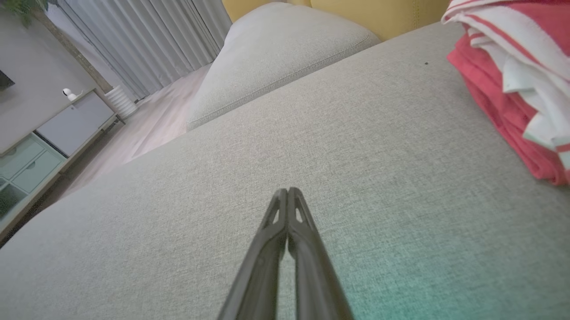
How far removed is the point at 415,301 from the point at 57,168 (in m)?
2.607

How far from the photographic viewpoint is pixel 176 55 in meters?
3.172

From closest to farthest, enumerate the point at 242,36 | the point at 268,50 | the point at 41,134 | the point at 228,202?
the point at 228,202, the point at 268,50, the point at 242,36, the point at 41,134

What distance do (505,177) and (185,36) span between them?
384.1cm

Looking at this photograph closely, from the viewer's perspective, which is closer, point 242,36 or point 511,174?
point 511,174

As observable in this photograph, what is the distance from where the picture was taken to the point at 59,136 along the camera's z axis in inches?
73.48

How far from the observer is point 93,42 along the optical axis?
9.676 feet

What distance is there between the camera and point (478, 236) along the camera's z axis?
0.111m

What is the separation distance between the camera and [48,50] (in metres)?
2.336

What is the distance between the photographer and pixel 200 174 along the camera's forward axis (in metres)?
0.245

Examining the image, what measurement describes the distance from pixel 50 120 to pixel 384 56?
2.699 metres

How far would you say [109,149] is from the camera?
6.995ft

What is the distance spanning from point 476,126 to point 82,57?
3715 mm

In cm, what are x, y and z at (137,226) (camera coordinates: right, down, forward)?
(-15.5, 5.0, 22.8)

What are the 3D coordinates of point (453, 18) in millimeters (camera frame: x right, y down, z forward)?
(118, -112, 148)

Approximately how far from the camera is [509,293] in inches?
3.69

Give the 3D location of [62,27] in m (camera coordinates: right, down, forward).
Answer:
(-2.830, -1.913, 2.594)

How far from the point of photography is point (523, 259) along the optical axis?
9.9 cm

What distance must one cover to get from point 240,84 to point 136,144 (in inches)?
68.72

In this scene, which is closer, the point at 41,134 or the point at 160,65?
the point at 41,134

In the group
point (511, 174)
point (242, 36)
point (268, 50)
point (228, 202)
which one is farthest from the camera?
point (242, 36)

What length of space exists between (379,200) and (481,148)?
75mm

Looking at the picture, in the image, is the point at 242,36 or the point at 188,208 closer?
the point at 188,208
